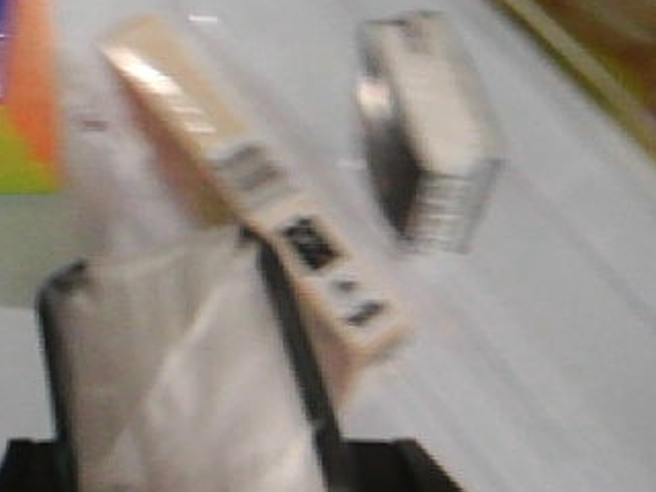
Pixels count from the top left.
[request] Estimate how far from the lens the surface at (x=425, y=72) is. Use millimetres. Leave out the unit.
[reply] 320
[request] What's the depth to the surface at (x=103, y=199)? Use millimetres. Leave out the unit.
[reply] 444
[request] So how far away from us is the surface at (x=554, y=423) in this picture? Use millimetres. Leave out the unit.
[reply] 432
[request] How far back from the lens is the surface at (x=113, y=247)? Use millimetres. Leave out the unit.
[reply] 438
